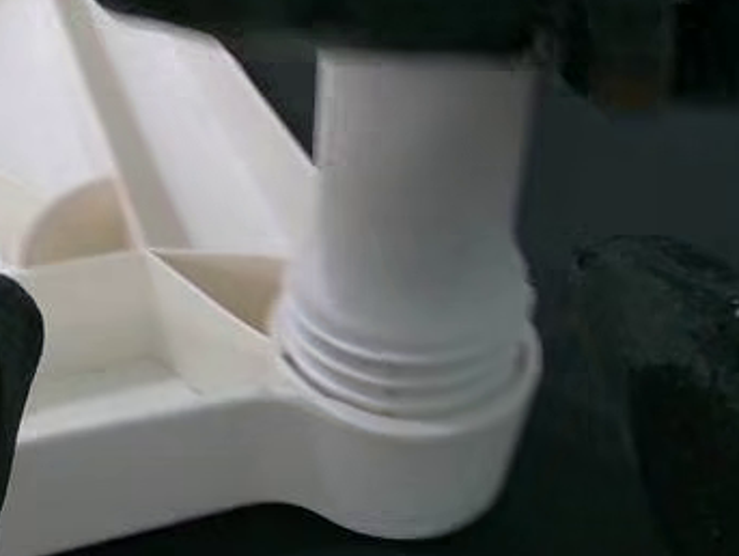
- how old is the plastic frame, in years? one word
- Unknown
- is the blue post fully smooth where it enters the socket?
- The post is white, not blue, and it has ridges where it enters the socket.
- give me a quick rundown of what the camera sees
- A white plastic post sits in a round socket at the corner of a white plastic frame with dividing ribs. The surroundings are very dark, and a black shape pokes in at the left edge.
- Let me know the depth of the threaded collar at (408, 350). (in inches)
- 6.7 inches
